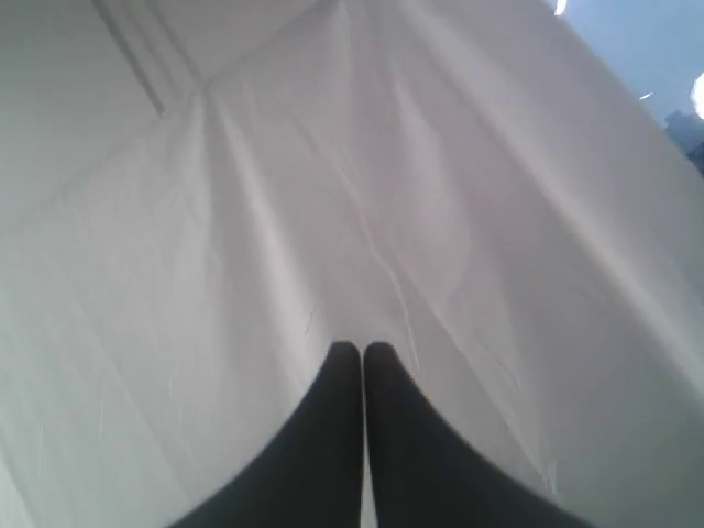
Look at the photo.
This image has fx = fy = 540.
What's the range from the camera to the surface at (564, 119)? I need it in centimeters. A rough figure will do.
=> 86 centimeters
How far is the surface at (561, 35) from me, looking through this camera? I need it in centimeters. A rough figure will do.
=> 86 centimeters
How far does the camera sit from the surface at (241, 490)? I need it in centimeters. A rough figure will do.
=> 7 centimeters
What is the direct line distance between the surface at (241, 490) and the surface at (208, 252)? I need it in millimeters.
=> 873 millimeters
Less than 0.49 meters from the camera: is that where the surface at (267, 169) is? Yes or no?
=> no
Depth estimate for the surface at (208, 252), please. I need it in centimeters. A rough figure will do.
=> 91 centimeters
